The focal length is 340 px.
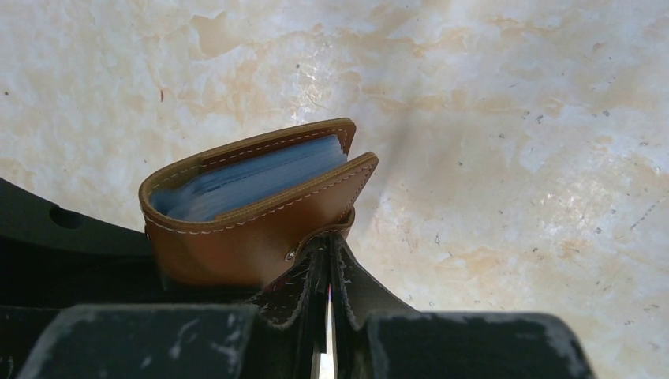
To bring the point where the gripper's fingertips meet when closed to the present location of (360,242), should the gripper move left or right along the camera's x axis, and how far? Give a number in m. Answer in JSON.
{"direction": "right", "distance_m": 0.022}

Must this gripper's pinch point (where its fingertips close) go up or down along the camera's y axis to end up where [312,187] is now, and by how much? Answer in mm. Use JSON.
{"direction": "up", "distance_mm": 22}

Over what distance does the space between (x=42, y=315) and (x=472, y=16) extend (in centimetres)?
20.7

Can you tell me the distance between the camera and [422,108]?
0.644 ft

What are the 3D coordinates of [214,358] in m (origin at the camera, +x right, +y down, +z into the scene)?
(-0.011, 0.015, 0.031)

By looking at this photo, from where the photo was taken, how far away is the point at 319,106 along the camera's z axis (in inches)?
8.66

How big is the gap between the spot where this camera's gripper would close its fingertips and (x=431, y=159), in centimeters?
9.0

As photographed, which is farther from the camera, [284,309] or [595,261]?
[595,261]

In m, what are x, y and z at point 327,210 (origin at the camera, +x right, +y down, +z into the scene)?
(-0.002, 0.006, 0.116)

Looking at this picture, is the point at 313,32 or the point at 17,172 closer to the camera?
the point at 313,32

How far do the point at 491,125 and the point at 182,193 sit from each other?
16.0 cm

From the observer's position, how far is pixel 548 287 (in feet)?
0.642

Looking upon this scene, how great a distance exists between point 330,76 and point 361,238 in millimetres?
107

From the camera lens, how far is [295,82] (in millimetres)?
221

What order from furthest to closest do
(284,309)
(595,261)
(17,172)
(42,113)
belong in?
(17,172) > (42,113) > (595,261) > (284,309)

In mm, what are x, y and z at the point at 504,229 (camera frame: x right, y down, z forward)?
(98, 22, 197)

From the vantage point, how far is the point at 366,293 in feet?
0.267

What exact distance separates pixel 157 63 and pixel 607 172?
0.303 metres

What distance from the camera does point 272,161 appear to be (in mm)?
108

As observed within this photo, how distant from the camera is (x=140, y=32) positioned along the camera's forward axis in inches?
10.18

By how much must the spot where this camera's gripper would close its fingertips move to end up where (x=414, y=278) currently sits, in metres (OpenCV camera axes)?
(0.057, 0.037, 0.078)

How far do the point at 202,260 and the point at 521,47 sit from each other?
17.7 cm

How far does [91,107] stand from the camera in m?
0.301

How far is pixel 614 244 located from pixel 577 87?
0.085 m

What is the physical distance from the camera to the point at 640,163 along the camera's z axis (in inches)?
6.47

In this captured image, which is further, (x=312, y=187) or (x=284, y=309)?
(x=312, y=187)

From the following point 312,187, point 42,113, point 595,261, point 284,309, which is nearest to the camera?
point 284,309
